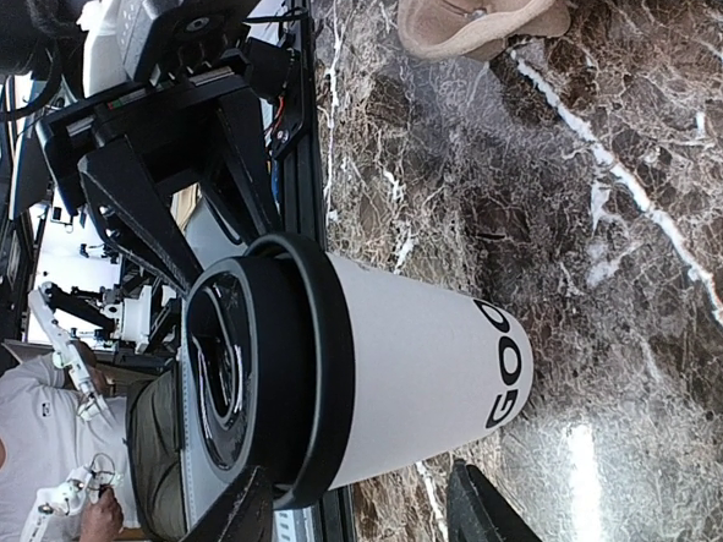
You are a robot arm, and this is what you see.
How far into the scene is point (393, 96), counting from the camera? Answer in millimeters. 281mm
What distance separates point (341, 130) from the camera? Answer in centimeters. 33.4cm
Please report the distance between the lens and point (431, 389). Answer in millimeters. 119mm
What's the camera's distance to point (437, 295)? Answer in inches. 5.6in
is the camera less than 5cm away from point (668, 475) No
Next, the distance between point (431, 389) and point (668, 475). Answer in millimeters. 100mm
